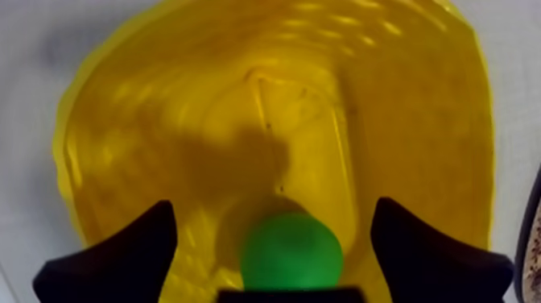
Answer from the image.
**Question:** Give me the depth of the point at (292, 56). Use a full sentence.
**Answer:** The point at (292, 56) is at a depth of 18.8 centimeters.

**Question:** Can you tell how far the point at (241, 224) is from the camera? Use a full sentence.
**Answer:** Relative to the camera, the point at (241, 224) sits at a depth of 22.2 centimeters.

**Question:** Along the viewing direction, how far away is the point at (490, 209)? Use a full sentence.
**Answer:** The z-distance from the camera to the point at (490, 209) is 11.8 centimeters.

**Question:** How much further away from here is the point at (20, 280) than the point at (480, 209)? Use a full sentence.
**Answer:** Behind the point at (480, 209), at a greater camera distance, sits the point at (20, 280), by 10.8 centimeters.

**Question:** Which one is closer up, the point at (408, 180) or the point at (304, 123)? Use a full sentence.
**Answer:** Between the point at (408, 180) and the point at (304, 123), the lens is nearest to the point at (408, 180).

